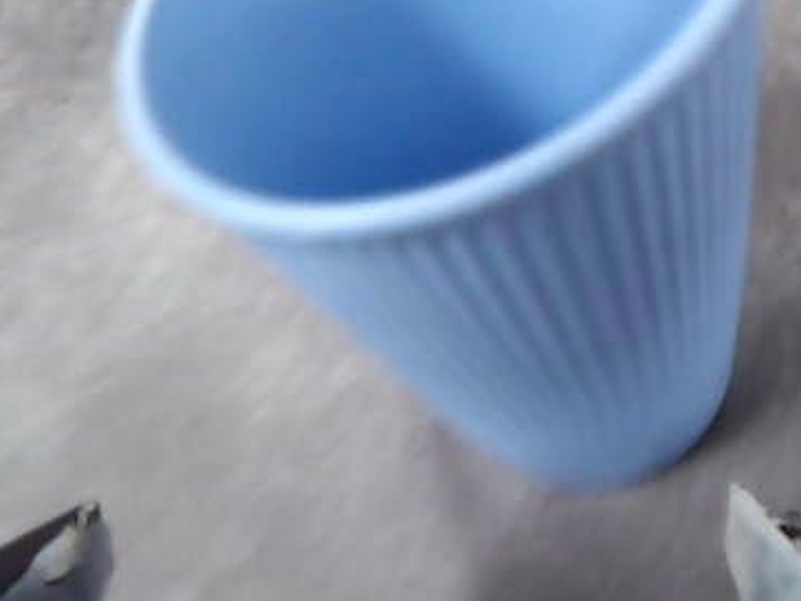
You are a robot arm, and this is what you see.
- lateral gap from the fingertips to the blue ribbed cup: 0.1 inches to the right
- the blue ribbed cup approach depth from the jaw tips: 2.5 inches
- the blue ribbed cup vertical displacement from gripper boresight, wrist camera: 2.2 inches up
